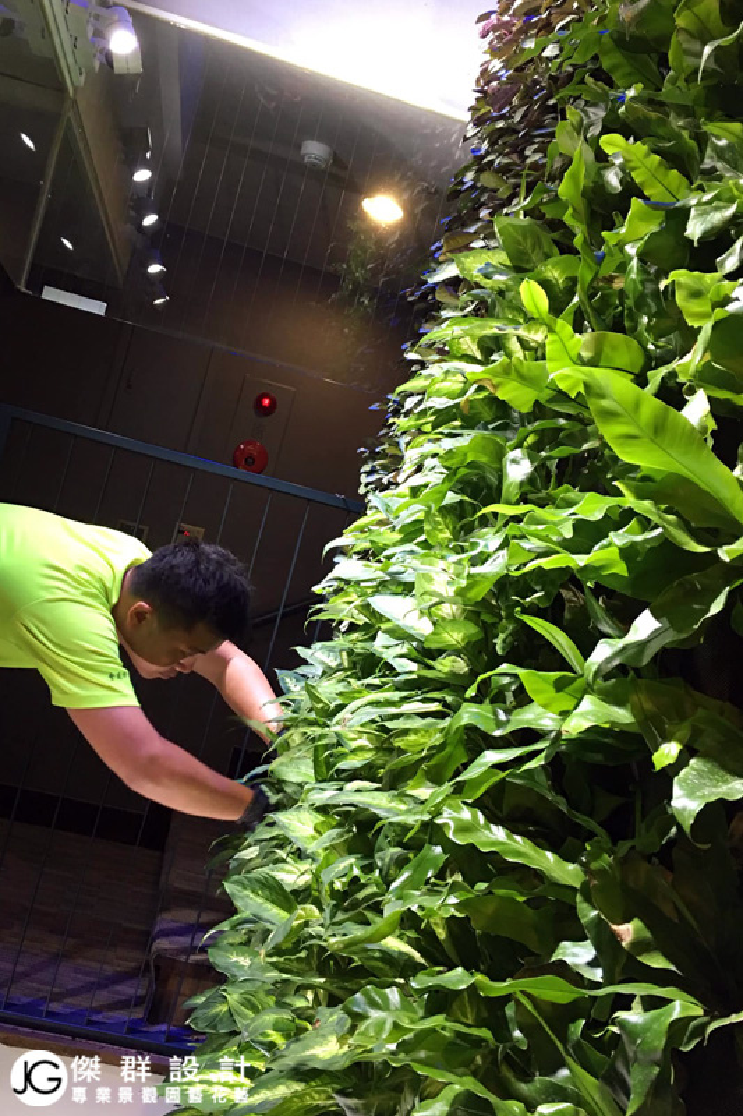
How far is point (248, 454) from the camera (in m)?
4.031
